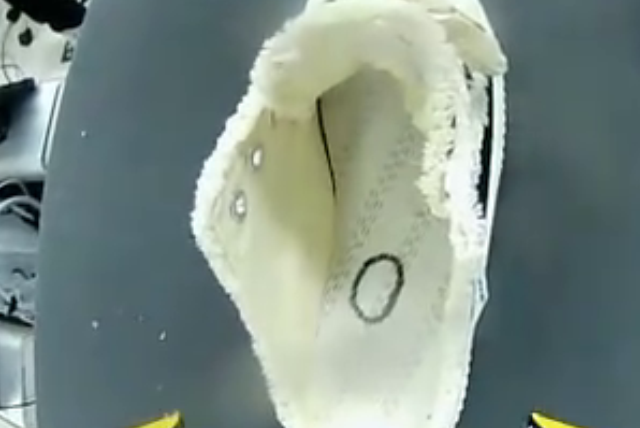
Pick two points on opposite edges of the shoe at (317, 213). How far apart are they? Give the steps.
Actual span: about 8.4 cm
Endpoints: (193, 200), (490, 233)
Span in the image = sqrt((490 - 193)^2 + (233 - 200)^2) = 299 px
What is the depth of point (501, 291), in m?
0.213
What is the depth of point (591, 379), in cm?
20.5
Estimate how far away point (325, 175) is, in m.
0.210
